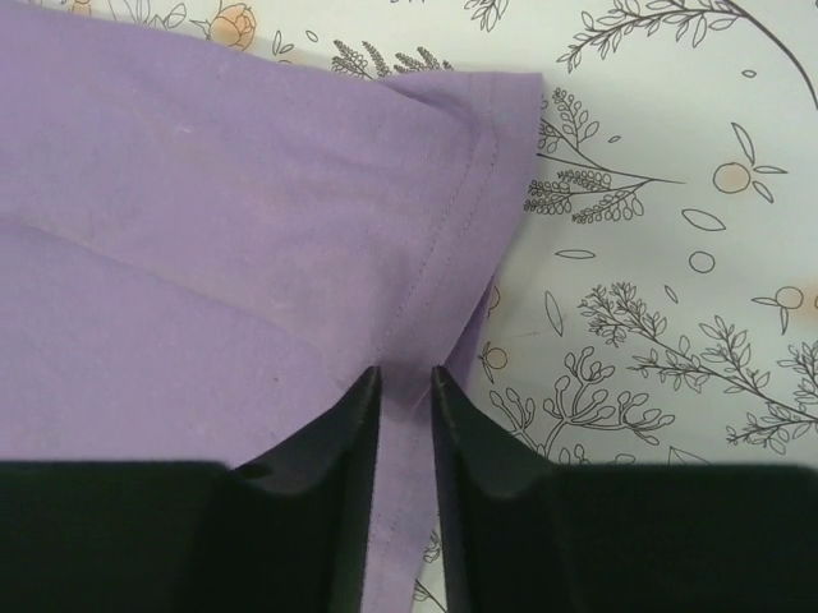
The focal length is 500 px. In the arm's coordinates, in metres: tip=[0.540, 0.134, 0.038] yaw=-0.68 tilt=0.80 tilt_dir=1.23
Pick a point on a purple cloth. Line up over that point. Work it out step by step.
Purple cloth: at (237, 230)
Where the gripper would land: (419, 366)
Gap right in the image ≈ -0.066 m
Gap up in the image ≈ 0.044 m
Image right, in the arm's axes = (cos(yaw), sin(yaw)) = (cos(-0.68), sin(-0.68)) = (0.778, -0.629)
Image up, in the arm's axes = (-sin(yaw), cos(yaw)) = (0.629, 0.778)
Move = gap right · image right + gap up · image up = -0.066 · (0.778, -0.629) + 0.044 · (0.629, 0.778) = (-0.024, 0.076) m
Goal = tip + move = (0.540, 0.134) + (-0.024, 0.076) = (0.516, 0.210) m
Distance to move = √((-0.024)² + 0.076²) = 0.080 m
Already lined up (within 0.02 m)? 0.080 ≥ 0.02, so no
